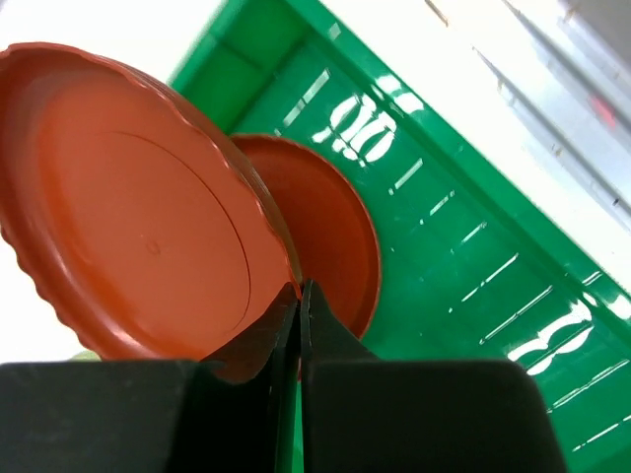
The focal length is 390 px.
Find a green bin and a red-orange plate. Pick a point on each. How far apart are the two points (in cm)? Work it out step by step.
Green bin: pixel (485, 281), depth ≈ 24.0 cm
Red-orange plate: pixel (325, 214), depth ≈ 25.7 cm
Gap in the image plane ≈ 10.7 cm
Depth gap = 25.7 − 24.0 = 1.7 cm
Total distance = √(gap in the image plane² + depth gap²) = √(10.7² + 1.7²) = 10.8 cm
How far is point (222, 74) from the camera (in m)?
0.231
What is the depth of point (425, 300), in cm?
25.3
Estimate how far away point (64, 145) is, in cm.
16.6
